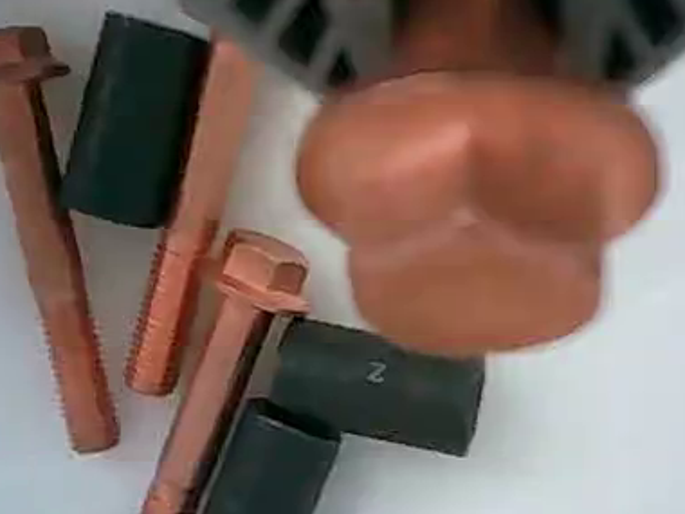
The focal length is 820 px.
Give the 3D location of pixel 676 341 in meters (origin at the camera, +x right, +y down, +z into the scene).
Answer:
(0.126, 0.032, 0.331)

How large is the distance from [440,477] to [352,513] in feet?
0.117

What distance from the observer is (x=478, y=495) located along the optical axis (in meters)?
0.313

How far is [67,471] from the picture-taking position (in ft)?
0.914

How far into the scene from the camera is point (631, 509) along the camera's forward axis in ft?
1.071

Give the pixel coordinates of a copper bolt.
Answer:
(473, 206)

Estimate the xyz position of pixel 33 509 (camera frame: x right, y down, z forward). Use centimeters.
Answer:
(-10.8, 8.8, 27.6)

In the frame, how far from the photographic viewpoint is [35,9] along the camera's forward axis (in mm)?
277

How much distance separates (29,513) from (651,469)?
232 mm

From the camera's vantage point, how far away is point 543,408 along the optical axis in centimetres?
31.9

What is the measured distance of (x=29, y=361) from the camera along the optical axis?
27.6 cm

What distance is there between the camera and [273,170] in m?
0.291

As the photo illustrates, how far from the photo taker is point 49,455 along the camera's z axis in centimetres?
27.7
